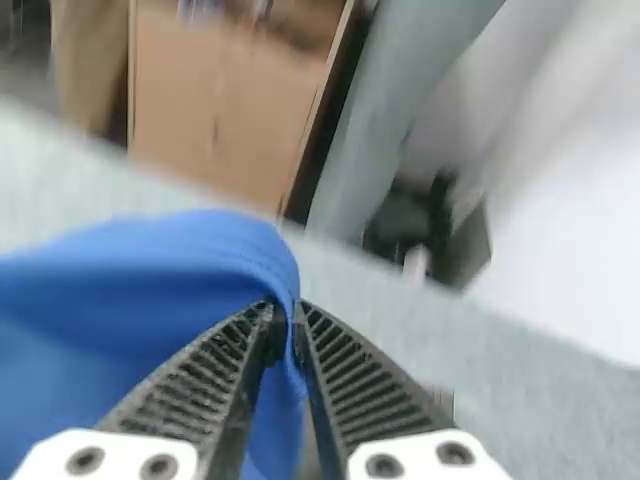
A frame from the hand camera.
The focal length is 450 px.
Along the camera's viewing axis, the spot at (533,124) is 119.6 centimeters out.
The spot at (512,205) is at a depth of 117.5 centimeters.
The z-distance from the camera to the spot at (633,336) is 71.3 centimeters.
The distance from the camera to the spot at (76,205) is 49.5 centimeters.
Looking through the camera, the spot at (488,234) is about 125.2 centimeters away.
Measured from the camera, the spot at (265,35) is 111.0 centimeters away.
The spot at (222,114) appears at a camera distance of 124.5 centimeters.
